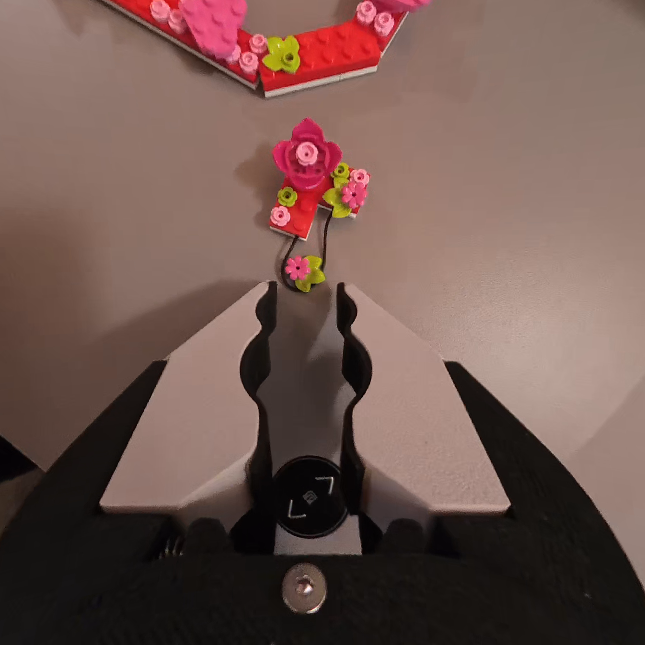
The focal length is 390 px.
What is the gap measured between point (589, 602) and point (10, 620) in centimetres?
7.7

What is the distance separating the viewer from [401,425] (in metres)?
0.079

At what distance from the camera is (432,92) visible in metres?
0.165

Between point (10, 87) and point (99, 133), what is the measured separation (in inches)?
1.65

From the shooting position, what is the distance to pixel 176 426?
0.253 feet

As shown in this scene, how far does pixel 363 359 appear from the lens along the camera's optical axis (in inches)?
3.86

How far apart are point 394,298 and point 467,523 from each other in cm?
11.2

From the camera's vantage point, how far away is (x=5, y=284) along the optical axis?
0.158 metres

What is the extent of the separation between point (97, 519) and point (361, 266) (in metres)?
0.130

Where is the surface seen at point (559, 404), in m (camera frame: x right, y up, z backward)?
(0.102, -0.035, -0.170)

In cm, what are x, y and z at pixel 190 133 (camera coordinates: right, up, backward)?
(-5.6, 8.0, -16.1)

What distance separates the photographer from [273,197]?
0.535 feet

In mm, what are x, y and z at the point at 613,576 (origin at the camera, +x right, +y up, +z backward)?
(41, -36, -57)

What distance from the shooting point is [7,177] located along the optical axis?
6.21 inches

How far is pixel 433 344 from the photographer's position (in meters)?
0.167

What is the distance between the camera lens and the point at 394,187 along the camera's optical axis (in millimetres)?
165
